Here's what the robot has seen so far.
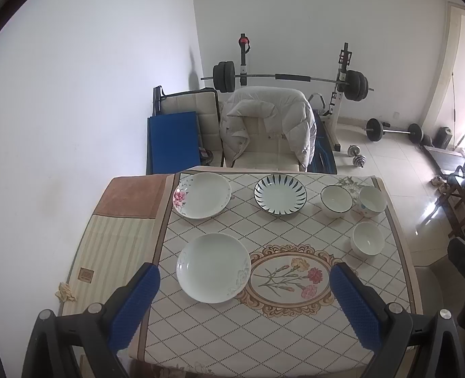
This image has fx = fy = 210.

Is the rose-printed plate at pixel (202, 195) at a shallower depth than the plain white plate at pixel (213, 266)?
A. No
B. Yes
A

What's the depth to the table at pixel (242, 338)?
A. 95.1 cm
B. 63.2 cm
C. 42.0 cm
C

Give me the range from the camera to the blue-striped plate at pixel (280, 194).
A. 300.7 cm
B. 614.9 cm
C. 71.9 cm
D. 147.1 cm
C

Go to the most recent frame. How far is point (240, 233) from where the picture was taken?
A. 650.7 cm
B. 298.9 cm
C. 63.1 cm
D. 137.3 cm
C

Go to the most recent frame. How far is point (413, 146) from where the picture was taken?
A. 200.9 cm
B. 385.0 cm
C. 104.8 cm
A

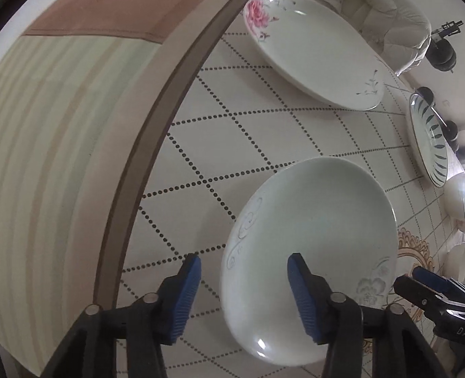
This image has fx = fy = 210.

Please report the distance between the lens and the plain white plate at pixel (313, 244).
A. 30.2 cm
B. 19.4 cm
B

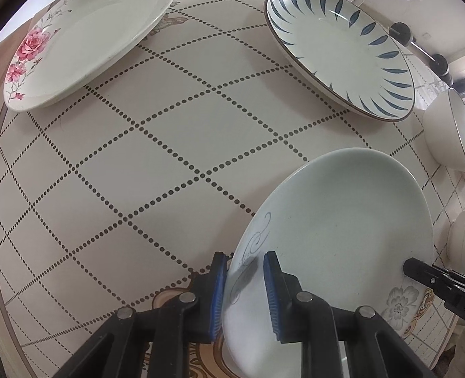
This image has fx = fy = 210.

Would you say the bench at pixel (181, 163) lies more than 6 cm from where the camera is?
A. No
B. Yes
B

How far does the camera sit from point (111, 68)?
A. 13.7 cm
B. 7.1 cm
A

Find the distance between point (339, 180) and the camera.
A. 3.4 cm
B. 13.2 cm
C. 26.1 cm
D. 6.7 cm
B

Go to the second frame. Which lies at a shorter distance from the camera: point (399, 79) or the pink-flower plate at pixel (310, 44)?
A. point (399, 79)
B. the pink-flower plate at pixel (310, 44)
B

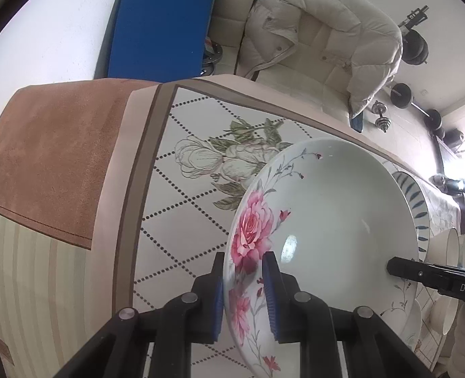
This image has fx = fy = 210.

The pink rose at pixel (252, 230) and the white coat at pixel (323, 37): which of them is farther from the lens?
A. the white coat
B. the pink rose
A

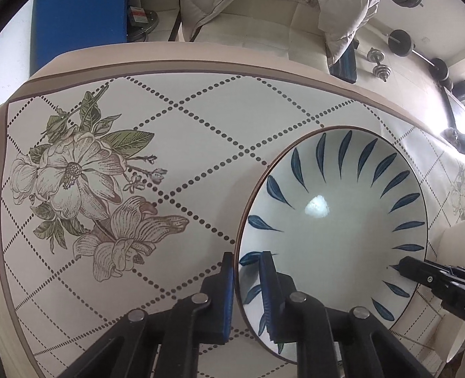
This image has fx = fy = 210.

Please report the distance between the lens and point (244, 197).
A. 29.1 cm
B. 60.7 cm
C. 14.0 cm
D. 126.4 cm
C

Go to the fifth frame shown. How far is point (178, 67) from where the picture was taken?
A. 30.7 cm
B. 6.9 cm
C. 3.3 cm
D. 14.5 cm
D

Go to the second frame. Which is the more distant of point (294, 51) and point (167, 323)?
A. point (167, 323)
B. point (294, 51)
B

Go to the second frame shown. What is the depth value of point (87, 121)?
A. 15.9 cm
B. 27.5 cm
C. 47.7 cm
A

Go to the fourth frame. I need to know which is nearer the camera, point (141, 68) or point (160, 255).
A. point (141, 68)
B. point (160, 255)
B

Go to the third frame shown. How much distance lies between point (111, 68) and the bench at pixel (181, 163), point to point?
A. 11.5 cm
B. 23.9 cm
A

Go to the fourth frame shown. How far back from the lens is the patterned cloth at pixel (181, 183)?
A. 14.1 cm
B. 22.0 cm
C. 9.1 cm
B

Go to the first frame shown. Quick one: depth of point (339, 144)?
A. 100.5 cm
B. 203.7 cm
B

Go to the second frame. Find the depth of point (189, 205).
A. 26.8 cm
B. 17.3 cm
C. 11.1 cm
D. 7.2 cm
B

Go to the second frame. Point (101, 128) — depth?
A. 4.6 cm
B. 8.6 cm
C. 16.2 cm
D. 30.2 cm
C

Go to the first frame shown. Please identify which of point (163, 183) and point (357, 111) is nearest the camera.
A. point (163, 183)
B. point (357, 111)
A

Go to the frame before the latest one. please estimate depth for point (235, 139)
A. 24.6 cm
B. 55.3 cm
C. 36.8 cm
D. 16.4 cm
A

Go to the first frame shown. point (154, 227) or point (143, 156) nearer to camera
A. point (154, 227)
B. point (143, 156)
A

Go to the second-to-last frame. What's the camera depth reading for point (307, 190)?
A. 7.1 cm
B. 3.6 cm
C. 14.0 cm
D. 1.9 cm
C

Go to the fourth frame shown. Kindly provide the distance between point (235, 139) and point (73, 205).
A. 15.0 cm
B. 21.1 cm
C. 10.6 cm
B

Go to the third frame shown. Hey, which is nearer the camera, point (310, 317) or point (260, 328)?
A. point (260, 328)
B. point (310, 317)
B

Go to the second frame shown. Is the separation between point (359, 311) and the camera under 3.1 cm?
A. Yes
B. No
B

